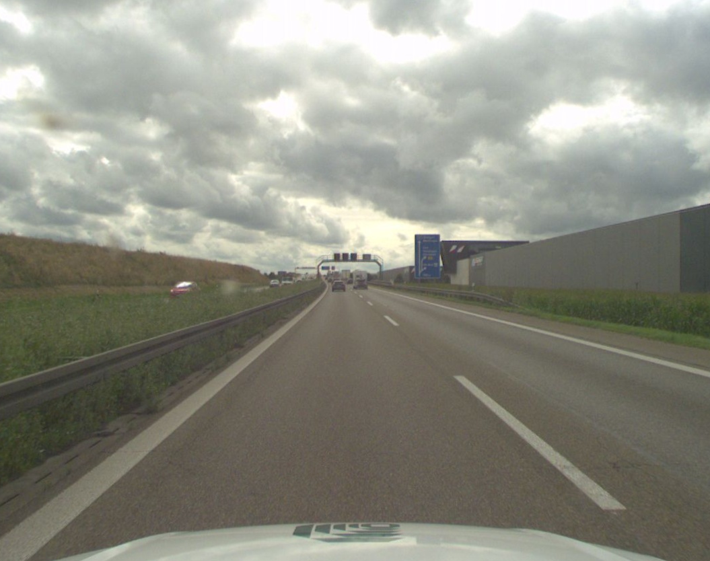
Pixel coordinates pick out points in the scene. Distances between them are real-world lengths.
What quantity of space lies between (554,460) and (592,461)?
1.01ft

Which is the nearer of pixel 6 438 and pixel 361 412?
pixel 6 438

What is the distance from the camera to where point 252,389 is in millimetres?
9337

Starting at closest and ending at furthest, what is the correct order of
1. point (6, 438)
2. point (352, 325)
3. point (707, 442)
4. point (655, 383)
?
1. point (6, 438)
2. point (707, 442)
3. point (655, 383)
4. point (352, 325)

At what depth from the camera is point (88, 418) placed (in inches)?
267

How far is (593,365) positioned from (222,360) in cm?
661

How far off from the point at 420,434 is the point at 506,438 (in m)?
0.82

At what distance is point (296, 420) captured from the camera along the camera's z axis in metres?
7.14

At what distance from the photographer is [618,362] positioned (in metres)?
11.7

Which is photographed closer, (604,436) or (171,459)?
(171,459)

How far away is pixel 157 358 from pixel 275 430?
11.3 feet

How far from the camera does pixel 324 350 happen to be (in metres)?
14.4

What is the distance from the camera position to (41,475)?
5.38 metres

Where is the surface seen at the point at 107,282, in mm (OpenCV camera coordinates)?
(-24099, 174, 62500)

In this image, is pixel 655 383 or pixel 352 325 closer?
pixel 655 383

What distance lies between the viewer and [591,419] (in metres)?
7.13

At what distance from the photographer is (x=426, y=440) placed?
627 cm

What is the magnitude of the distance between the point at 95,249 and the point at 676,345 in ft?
230

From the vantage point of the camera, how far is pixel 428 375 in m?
10.3

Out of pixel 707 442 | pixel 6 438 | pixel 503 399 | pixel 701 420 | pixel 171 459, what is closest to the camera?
pixel 6 438

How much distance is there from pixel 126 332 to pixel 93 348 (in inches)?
40.9

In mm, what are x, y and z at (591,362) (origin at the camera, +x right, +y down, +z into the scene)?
(4189, 1446, 11793)

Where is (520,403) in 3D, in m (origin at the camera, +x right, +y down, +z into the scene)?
(2.01, 1.48, 8.05)
